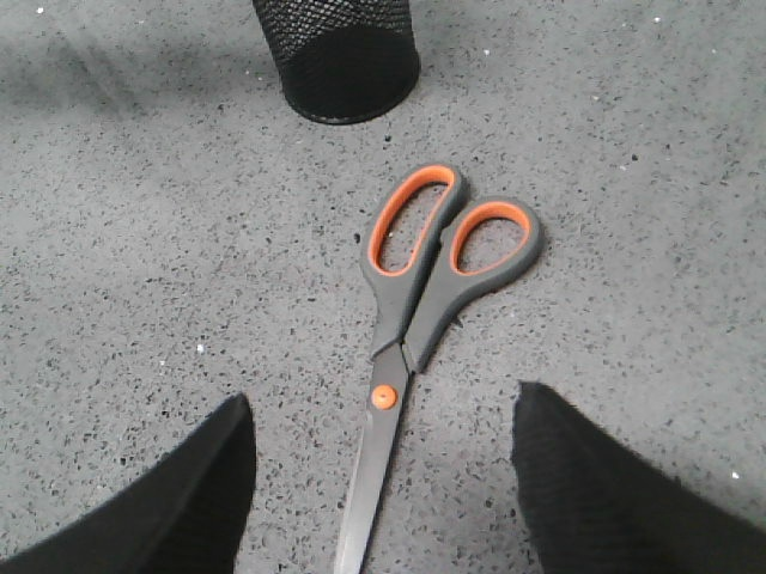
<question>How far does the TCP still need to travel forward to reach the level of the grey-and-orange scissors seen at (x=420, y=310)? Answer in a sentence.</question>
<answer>The approach depth from the fingertips to the grey-and-orange scissors seen at (x=420, y=310) is about 0.131 metres.</answer>
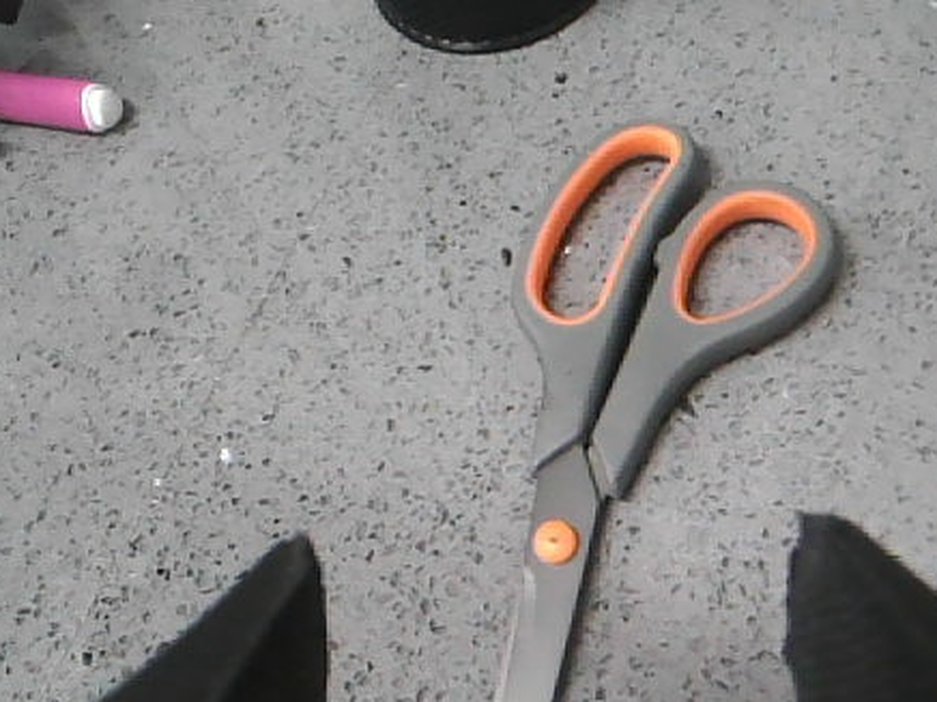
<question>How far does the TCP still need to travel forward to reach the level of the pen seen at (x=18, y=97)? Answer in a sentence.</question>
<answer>The approach depth from the fingertips to the pen seen at (x=18, y=97) is about 0.244 metres.</answer>
